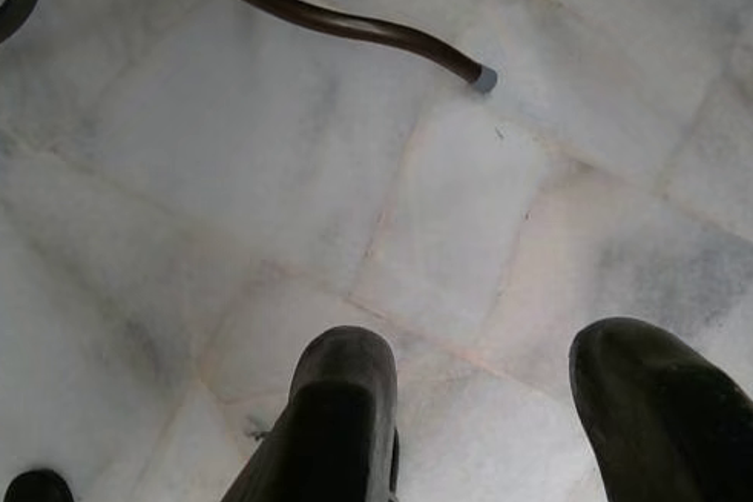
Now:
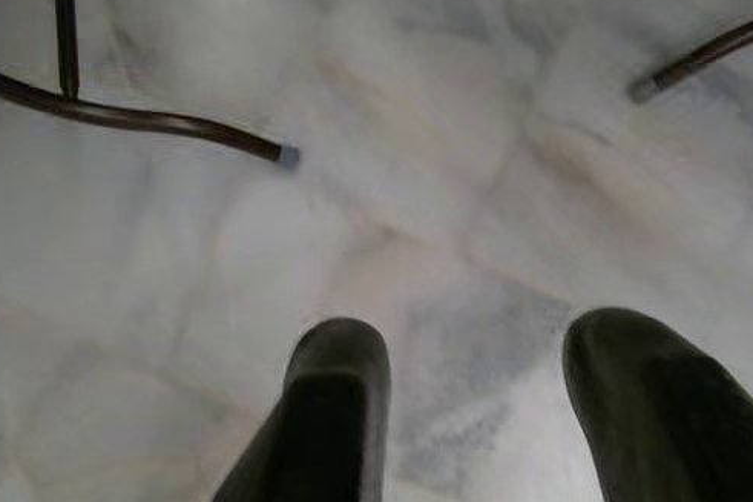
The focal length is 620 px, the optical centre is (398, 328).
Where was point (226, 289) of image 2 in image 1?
[414, 214]
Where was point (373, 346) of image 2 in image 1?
on the gripper
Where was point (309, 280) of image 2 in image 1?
[500, 210]
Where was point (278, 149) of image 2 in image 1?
[478, 70]
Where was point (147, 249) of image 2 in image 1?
[332, 168]
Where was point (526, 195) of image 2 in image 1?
[728, 134]
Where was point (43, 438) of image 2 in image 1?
[228, 355]
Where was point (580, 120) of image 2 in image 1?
out of view
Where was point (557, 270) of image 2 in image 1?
out of view
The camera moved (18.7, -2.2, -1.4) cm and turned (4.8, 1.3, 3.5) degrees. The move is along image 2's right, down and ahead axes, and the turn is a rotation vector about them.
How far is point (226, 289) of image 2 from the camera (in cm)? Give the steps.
Match in image 1: (414, 214)
Lens distortion: small
With the camera's turn undone = (414, 214) rotated by (-4.8, -1.3, -3.5) degrees = (394, 267)
Parallax in x = 394 - 226 = 168 px
Pixels from centre = 394 - 398 = -4 px
Depth = (focal length * move right - pixels from centre * move ahead) / parallax = (620 * 18.7 - (-4) * (-1.4)) / 168 = (11594 - 5.6) / 168 = 11588.4 / 168 = 69.0 cm
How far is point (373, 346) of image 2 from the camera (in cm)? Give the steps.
Match in image 1: it moves with the camera, so can't triangulate
Estimated depth ≈ 9.4 cm
